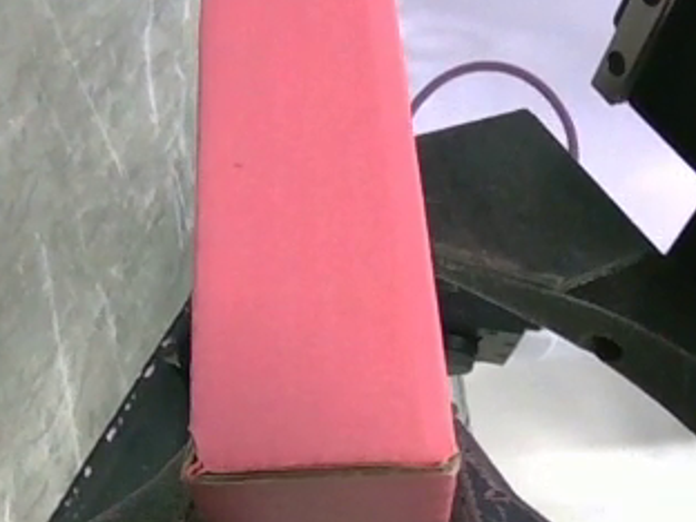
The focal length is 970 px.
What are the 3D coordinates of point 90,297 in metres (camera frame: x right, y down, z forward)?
(-0.105, 0.015, 0.397)

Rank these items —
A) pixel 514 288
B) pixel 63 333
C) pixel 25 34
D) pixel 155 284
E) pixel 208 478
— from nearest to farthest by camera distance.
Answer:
pixel 208 478 → pixel 514 288 → pixel 25 34 → pixel 63 333 → pixel 155 284

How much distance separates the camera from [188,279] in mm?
470

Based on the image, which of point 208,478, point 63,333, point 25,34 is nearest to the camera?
point 208,478

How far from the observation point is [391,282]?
0.096 m

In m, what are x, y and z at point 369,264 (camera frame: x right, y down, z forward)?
(0.002, 0.000, 0.098)

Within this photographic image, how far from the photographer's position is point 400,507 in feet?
0.311

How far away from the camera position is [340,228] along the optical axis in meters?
0.100

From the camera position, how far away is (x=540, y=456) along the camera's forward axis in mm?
995

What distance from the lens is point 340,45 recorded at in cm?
11.4

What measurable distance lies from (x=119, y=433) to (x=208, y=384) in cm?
34.0

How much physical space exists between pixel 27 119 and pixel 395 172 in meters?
0.285

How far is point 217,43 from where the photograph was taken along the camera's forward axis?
11.3 cm

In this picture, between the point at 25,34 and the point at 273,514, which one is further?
the point at 25,34

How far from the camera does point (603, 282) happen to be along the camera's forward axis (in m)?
0.206

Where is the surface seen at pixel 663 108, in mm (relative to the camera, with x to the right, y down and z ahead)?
(75, -36, 228)

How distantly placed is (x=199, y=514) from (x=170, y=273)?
363 mm

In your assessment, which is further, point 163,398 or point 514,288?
point 163,398

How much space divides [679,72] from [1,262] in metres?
0.239

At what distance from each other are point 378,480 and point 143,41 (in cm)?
37.0

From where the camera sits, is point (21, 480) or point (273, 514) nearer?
point (273, 514)

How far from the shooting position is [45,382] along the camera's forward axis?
0.369 meters
